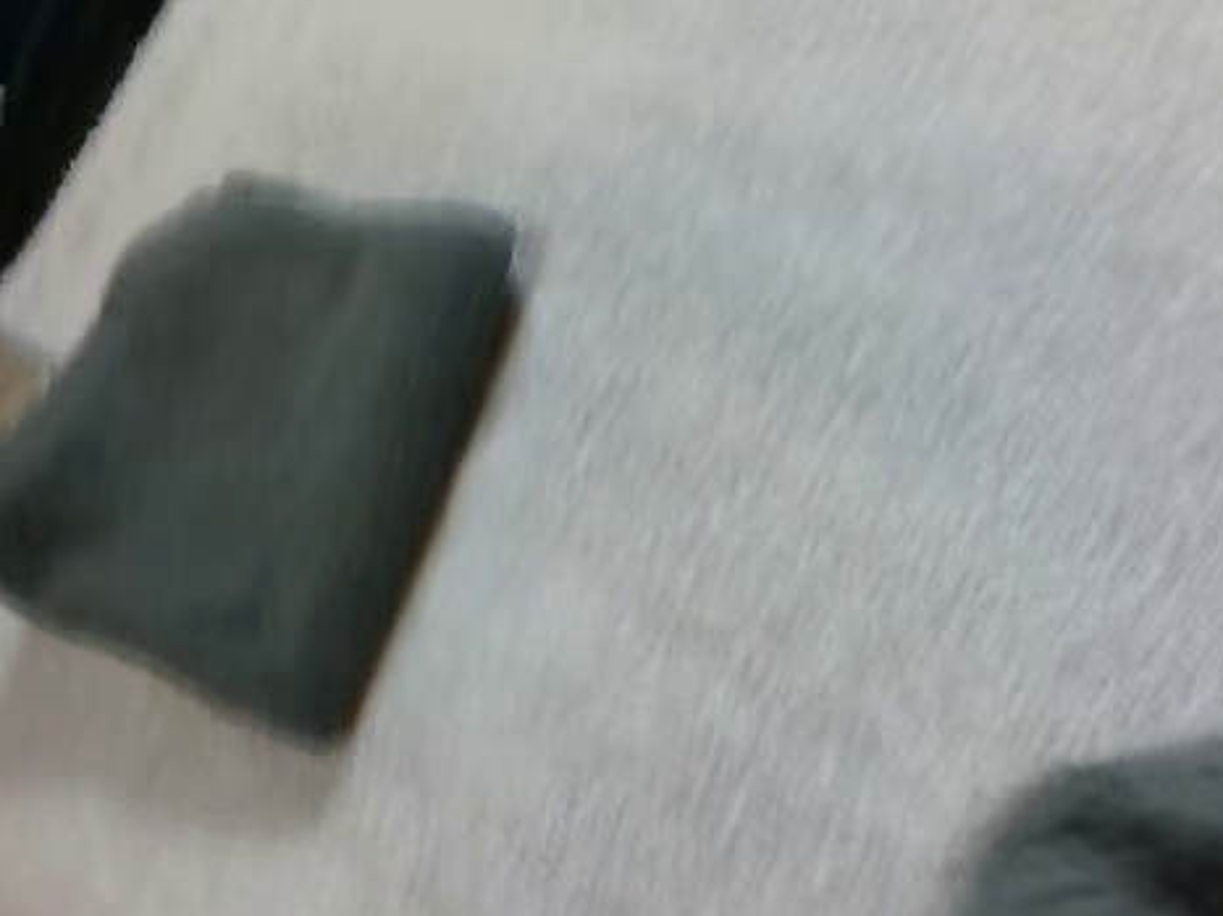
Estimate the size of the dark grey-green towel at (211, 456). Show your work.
Real size ≈ 13.1 cm
Endpoints: (129, 653), (319, 198)
Size in pixels = sqrt((319 - 129)^2 + (653 - 198)^2) = 493 px
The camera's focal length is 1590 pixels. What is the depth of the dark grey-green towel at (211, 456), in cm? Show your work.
Distance = focal length * real size / size in pixels = 1590 * 13.1 / 493 = 42.2 cm
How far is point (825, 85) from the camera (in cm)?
40.1
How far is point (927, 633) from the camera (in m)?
0.35
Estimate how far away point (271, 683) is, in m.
0.41
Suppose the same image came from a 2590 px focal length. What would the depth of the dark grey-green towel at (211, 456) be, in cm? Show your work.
Distance = focal length * real size / size in pixels = 2590 * 13.1 / 493 = 68.8 cm
